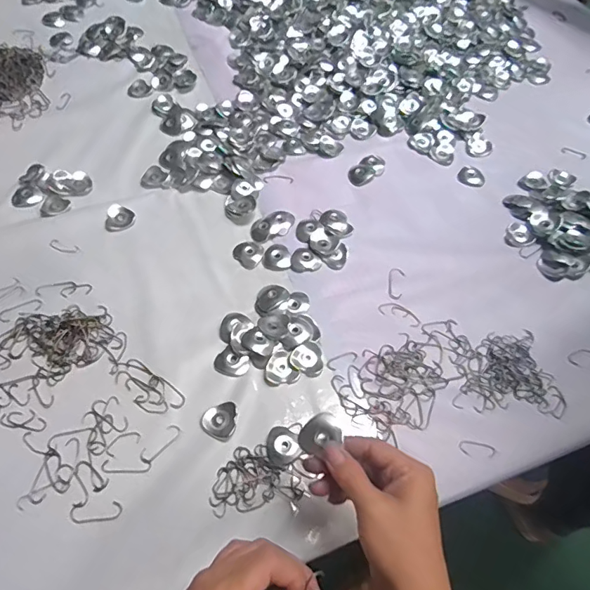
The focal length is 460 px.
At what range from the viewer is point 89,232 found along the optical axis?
571 mm

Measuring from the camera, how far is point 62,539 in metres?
0.40

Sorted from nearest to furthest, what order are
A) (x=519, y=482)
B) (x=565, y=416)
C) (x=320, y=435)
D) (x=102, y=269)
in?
(x=320, y=435)
(x=565, y=416)
(x=102, y=269)
(x=519, y=482)

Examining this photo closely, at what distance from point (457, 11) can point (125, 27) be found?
58.7 centimetres

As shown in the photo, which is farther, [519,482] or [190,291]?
[519,482]

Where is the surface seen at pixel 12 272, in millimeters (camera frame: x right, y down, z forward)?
(-326, -26, 536)

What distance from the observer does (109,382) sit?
1.552 feet

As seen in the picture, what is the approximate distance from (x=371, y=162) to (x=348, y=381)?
1.077 feet

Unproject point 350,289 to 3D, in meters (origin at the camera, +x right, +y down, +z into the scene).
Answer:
(0.065, -0.007, 0.543)

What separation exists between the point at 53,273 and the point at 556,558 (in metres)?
1.48

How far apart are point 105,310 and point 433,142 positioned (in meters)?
0.50

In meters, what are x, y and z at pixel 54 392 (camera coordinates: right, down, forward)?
(-0.242, 0.099, 0.466)

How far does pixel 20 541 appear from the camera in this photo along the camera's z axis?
399 millimetres

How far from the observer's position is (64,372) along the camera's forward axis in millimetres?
477

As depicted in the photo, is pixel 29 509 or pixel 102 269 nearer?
pixel 29 509

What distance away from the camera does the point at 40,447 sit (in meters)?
0.44

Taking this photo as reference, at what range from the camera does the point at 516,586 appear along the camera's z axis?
1073mm

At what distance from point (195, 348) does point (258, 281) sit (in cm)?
10.8

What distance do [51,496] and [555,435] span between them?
0.48m

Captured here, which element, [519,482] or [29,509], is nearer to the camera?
[29,509]

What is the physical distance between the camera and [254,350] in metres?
0.49

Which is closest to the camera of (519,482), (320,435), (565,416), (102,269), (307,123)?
(320,435)

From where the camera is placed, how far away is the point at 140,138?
0.66 meters
